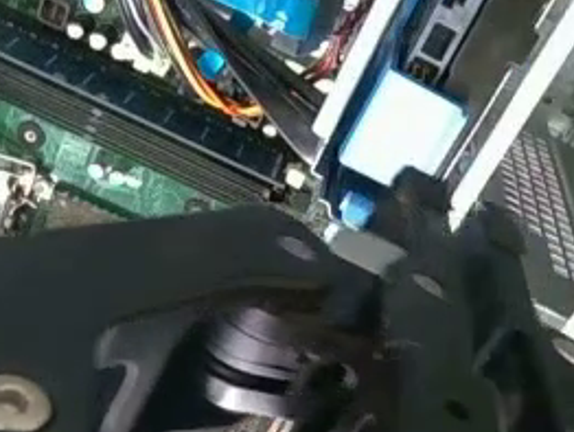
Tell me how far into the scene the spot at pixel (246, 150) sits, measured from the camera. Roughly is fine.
14 in.
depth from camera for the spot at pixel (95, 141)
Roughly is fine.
15 in.
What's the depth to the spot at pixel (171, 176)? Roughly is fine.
15 in.
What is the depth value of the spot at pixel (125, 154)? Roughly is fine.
15 in.
